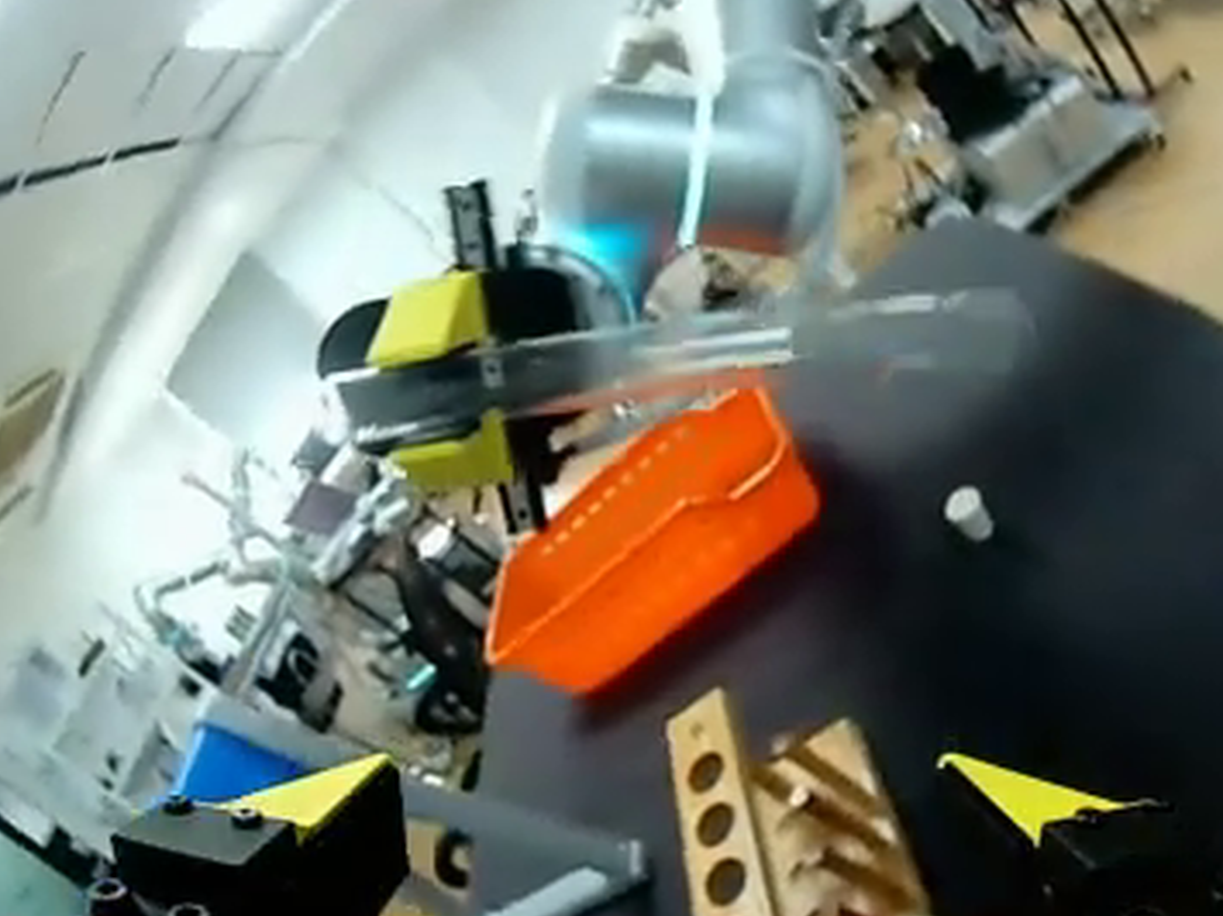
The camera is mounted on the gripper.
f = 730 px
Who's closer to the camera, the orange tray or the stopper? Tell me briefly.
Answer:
The stopper is in front.
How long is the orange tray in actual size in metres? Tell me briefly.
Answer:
I'd guess 0.315 m.
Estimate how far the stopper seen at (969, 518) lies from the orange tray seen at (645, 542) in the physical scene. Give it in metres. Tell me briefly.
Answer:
Straight line: 0.220 m.
